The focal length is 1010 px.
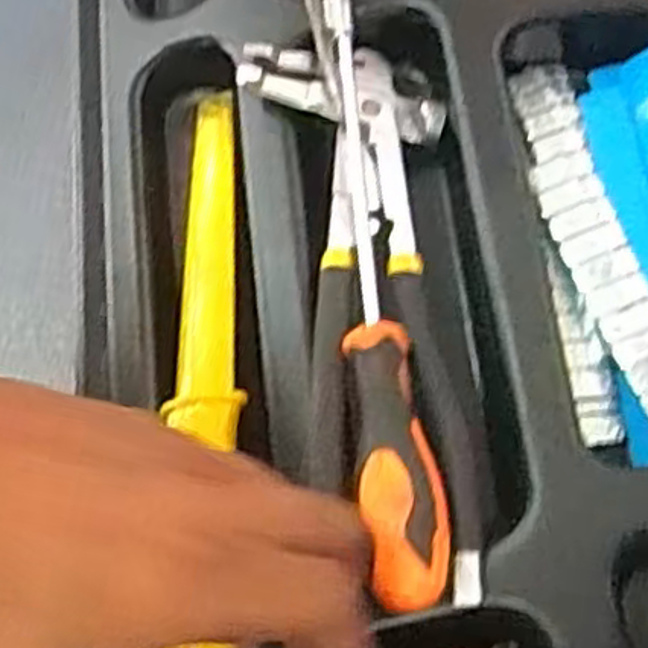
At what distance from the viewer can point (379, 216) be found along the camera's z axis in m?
0.393

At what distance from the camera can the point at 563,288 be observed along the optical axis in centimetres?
39.3

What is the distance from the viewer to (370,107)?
0.415 metres

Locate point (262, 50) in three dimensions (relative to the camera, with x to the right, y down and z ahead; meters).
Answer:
(-0.025, -0.113, 0.418)

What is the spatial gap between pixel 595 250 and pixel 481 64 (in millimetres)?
92

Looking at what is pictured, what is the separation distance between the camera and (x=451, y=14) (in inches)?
16.74

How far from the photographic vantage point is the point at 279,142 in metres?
0.425

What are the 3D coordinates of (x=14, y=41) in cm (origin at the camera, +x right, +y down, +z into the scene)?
(-47.3, -43.3, 156.7)

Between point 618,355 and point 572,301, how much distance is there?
0.097 feet

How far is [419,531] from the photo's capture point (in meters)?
0.324

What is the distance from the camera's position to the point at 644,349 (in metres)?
0.367

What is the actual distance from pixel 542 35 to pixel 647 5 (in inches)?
1.74

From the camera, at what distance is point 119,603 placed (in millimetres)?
235

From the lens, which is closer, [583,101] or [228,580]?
[228,580]

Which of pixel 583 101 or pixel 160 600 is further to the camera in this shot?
pixel 583 101

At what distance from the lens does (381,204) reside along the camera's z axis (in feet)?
1.295

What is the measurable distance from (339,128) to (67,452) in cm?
20.8

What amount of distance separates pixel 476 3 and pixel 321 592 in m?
0.268

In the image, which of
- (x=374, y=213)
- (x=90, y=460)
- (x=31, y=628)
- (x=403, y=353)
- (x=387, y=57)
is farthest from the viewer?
(x=387, y=57)

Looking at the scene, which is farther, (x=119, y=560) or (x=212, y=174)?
(x=212, y=174)

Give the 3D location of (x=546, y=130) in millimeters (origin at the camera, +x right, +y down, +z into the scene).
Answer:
(92, -80, 412)

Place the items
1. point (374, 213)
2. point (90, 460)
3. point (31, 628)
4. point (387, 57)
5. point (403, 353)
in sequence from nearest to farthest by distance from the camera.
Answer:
point (31, 628) < point (90, 460) < point (403, 353) < point (374, 213) < point (387, 57)

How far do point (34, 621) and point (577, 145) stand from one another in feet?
0.927
